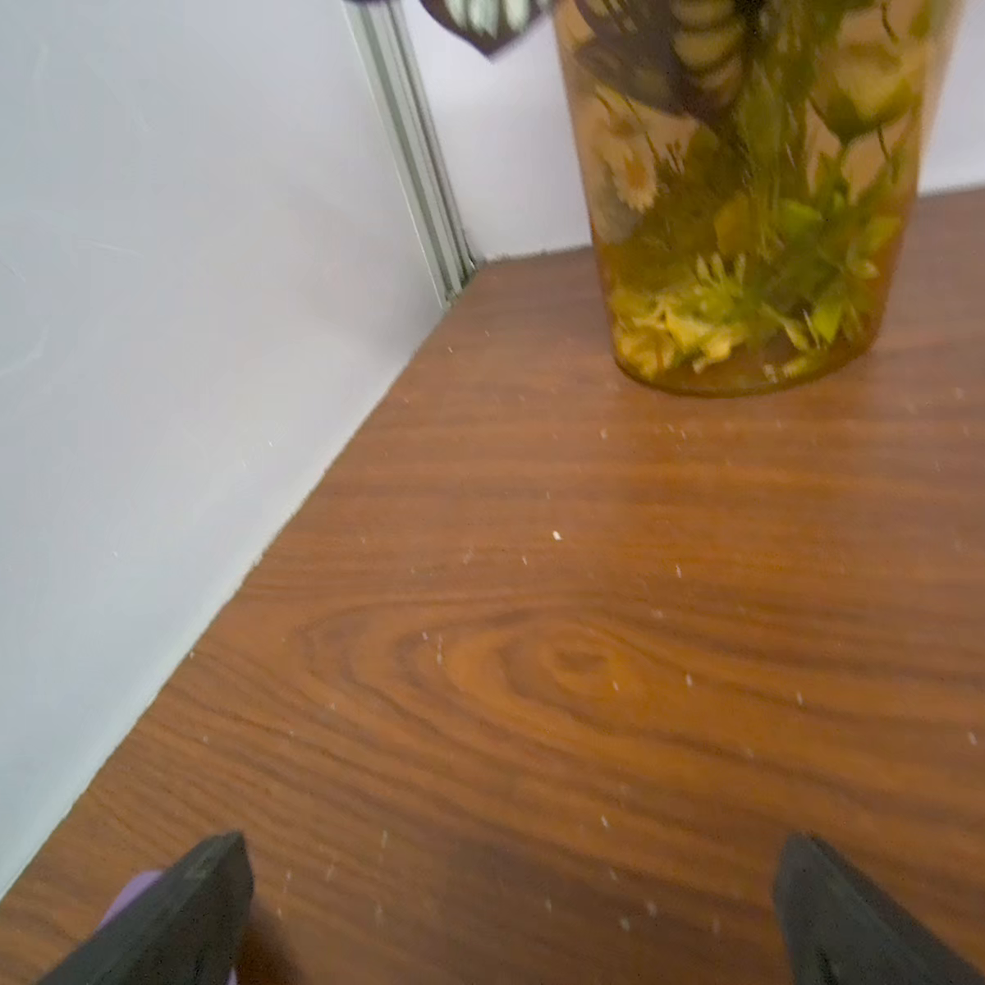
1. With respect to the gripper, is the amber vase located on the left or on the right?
Right, no doubt.
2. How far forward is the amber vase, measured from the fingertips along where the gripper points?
About 208 mm along the axis.
